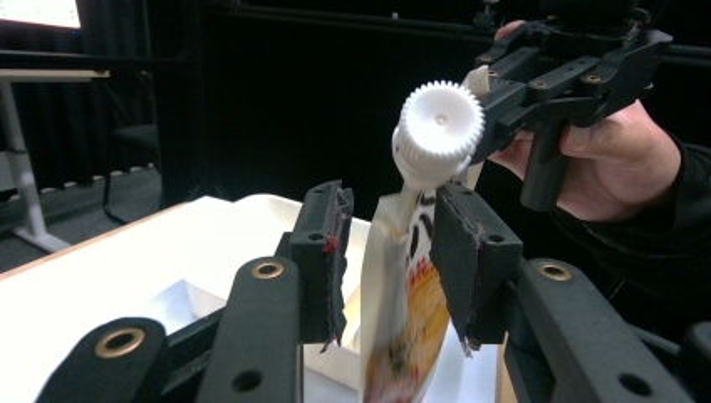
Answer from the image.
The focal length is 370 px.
At which pixel can you see the pouch, and how far away, in meters?
x=401, y=334, 0.14 meters
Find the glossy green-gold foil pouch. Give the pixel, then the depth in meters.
I can't answer that: there isn't a glossy green-gold foil pouch in the photo.
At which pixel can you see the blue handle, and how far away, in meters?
I can't answer that: there isn't a blue handle in the photo.
